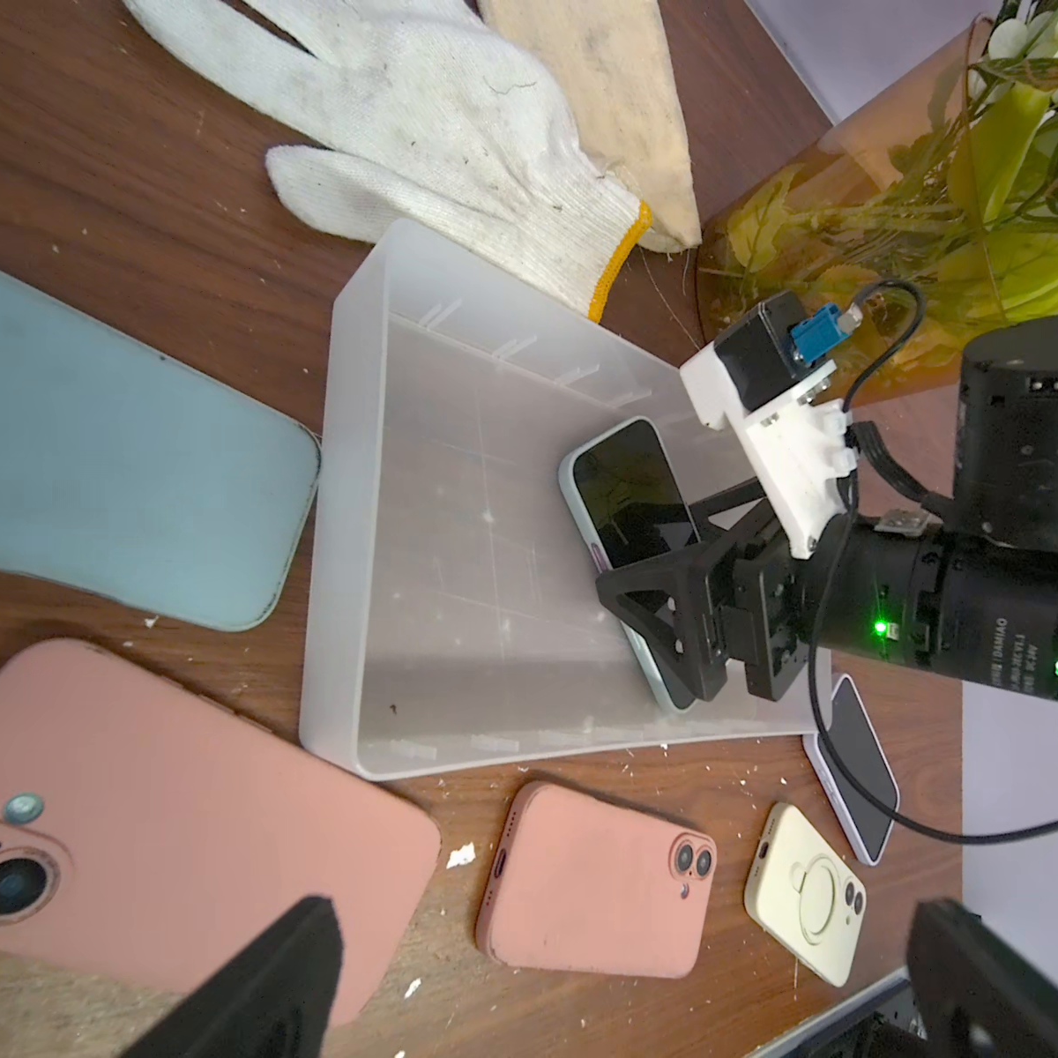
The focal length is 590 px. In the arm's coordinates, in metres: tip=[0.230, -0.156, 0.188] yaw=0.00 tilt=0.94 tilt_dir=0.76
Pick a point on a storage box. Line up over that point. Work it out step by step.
Storage box: pixel (466, 648)
Going straight down, the gripper lands at: (286, 755)
Offset right in the image ≈ 0.073 m
Offset up in the image ≈ 0.035 m
Image right, in the arm's axes = (cos(yaw), sin(yaw)) = (cos(0.00), sin(0.00)) = (1.000, 0.000)
Image up, in the arm's axes = (-sin(yaw), cos(yaw)) = (0.000, 1.000)
Move = offset right × image right + offset up × image up = 0.073 × (1.000, 0.000) + 0.035 × (0.000, 1.000) = (0.073, 0.035) m
New position = tip + move = (0.230, -0.156) + (0.073, 0.035) = (0.303, -0.121) m
Distance to move = √(0.073² + 0.035²) = 0.081 m
Lined up to begin with (within 0.02 m)? 0.081 ≥ 0.02, so no
